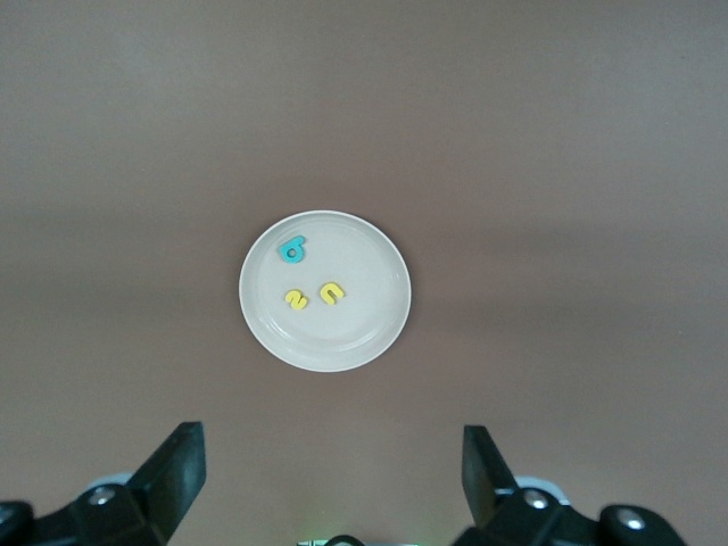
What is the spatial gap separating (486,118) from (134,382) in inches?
21.48

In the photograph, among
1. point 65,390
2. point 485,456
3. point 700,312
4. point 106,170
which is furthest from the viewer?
point 65,390

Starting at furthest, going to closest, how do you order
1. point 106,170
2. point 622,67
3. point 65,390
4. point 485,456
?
point 65,390
point 106,170
point 622,67
point 485,456

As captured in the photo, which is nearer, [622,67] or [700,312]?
[622,67]

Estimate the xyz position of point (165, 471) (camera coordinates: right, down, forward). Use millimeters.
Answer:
(-55, 54, 119)

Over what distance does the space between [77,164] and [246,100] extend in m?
0.208

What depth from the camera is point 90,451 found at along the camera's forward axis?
613mm

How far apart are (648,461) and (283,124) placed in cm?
64.7

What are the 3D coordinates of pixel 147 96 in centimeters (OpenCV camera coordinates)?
(-23.7, -19.3, 47.1)

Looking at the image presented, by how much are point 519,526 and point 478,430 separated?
0.047 metres

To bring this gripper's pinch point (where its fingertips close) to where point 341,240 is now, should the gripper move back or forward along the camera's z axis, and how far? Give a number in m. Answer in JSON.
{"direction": "forward", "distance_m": 0.345}

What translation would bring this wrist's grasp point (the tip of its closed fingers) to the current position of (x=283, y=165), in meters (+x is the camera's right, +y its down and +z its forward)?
(-0.082, -0.182, 0.327)

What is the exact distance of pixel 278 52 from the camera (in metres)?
0.456

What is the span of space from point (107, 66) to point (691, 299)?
0.718 meters

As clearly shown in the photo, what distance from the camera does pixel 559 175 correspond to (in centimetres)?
48.9

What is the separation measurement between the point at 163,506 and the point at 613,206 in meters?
0.526

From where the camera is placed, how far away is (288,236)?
0.505 m

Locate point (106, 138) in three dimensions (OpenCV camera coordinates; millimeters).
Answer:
(-289, -152, 484)

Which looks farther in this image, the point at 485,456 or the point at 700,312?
the point at 700,312

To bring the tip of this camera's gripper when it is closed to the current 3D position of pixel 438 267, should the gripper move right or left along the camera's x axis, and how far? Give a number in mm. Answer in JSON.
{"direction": "right", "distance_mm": 96}

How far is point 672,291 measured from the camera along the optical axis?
527 mm

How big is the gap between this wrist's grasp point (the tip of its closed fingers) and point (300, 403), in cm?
44.0

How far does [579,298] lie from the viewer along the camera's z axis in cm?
53.2

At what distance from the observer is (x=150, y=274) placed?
532 millimetres

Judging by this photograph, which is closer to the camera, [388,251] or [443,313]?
[388,251]

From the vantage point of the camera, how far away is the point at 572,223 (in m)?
0.505

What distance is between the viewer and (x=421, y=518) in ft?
2.092
